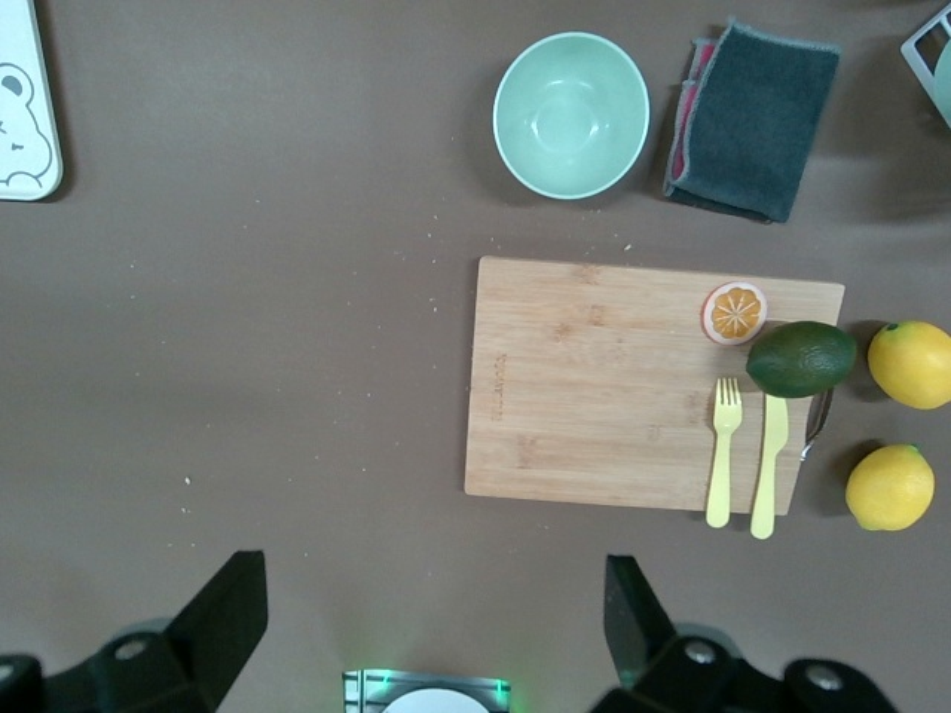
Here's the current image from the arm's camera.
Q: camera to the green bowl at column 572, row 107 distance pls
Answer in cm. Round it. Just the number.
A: 47
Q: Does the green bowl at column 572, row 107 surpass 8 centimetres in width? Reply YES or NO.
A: YES
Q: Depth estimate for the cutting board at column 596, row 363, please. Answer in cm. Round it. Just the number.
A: 54
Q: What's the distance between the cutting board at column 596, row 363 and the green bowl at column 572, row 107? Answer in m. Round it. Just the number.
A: 0.22
